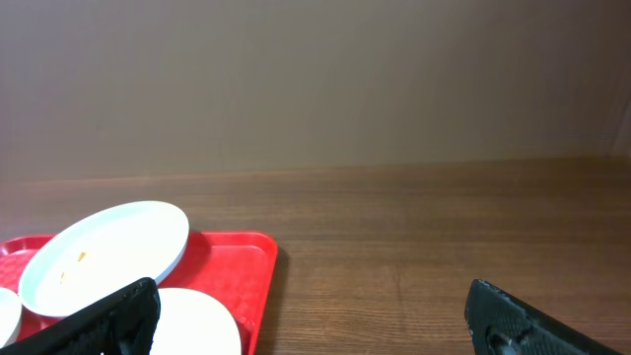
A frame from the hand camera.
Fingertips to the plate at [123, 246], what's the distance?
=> 41.0 centimeters
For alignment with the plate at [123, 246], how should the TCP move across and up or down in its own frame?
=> left 25.0 centimeters / down 18.5 centimeters
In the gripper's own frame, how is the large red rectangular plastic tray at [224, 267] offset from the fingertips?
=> left 10.6 centimeters / down 18.4 centimeters / forward 22.6 centimeters
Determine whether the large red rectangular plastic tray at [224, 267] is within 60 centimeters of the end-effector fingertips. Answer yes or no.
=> yes
